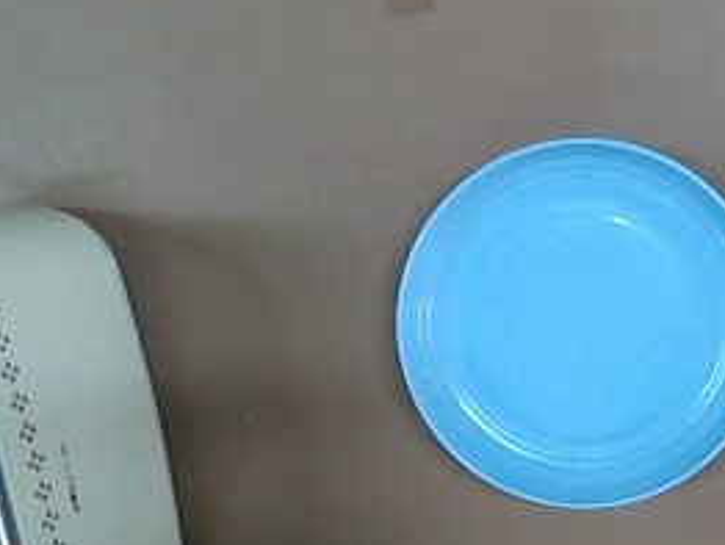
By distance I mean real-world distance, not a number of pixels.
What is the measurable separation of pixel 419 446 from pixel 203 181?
187 mm

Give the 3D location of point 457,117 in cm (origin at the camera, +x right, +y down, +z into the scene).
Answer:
(5.3, -8.3, 58.4)

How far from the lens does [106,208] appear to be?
627 millimetres

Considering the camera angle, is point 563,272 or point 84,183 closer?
point 563,272

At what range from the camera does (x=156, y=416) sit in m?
0.612

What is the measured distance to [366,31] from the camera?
0.589 metres

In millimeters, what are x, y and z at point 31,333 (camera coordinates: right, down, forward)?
(-143, 28, 510)

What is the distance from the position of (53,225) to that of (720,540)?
1.293 feet

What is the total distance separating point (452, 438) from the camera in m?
0.583

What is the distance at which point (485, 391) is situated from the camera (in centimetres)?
58.6

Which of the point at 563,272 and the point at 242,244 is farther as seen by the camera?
the point at 242,244

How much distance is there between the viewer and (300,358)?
61.4 cm

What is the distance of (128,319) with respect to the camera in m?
0.604

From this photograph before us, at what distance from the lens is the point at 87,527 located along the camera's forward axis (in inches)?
20.40

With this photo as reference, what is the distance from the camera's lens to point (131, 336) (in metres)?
0.602

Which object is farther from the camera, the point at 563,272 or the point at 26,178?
the point at 26,178

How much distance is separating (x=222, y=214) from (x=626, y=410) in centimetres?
24.6

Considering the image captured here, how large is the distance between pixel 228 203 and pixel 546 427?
212mm

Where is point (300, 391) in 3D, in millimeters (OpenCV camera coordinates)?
(-33, 67, 616)

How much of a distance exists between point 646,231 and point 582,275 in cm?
4.2

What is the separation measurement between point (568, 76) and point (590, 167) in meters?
0.052
